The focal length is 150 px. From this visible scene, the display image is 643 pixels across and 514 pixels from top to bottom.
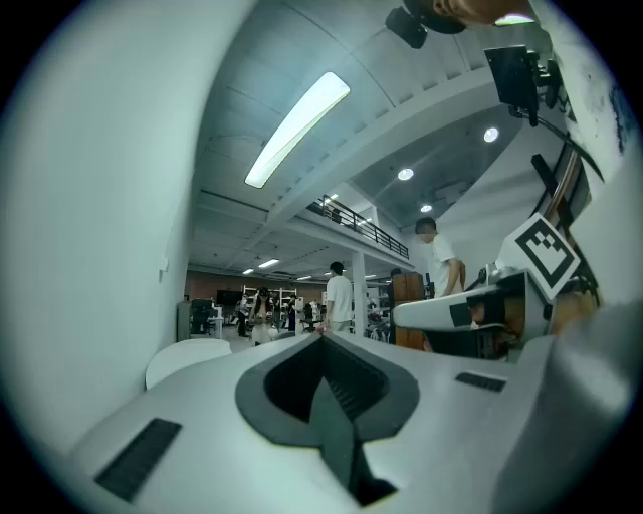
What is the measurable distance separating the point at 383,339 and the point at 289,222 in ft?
9.76

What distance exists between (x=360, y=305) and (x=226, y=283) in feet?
16.56

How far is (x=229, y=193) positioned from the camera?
1900 mm

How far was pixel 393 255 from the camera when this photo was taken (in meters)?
5.41

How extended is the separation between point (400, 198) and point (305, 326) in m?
5.90

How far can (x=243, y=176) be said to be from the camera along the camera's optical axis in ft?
5.33

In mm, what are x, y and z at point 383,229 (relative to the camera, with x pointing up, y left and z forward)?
(1238, -2668, 6077)

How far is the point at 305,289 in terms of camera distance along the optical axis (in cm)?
587.1

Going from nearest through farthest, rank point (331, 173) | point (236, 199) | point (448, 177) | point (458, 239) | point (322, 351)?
point (322, 351) → point (331, 173) → point (458, 239) → point (236, 199) → point (448, 177)

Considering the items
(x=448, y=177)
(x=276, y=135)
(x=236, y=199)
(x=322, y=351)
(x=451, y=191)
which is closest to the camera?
(x=322, y=351)

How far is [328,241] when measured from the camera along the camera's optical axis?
3257 mm

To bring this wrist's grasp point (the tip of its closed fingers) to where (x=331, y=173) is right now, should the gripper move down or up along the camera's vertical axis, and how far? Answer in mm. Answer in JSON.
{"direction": "up", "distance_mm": 898}

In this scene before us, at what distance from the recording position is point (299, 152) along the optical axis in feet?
4.50

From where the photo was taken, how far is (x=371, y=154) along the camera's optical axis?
113.8 cm

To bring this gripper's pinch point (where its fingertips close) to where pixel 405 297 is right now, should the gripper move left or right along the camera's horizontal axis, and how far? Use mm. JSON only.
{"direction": "right", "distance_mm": 476}

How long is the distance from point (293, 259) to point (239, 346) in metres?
3.14

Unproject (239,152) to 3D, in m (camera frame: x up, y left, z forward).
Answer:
(1.107, 0.833, 1.273)

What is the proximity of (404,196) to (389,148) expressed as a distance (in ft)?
16.24

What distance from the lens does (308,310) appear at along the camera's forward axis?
16.823 ft

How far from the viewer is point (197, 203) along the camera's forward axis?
1711 millimetres

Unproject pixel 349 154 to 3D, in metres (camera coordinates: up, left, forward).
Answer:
(0.930, -0.257, 1.178)

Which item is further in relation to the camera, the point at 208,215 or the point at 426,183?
the point at 426,183

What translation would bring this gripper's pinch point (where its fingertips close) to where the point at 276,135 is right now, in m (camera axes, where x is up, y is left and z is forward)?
(0.912, 0.308, 0.748)

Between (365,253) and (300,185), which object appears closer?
(300,185)

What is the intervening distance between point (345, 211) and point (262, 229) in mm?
2512

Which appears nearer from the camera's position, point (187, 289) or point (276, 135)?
point (276, 135)

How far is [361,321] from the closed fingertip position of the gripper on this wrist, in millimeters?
3856
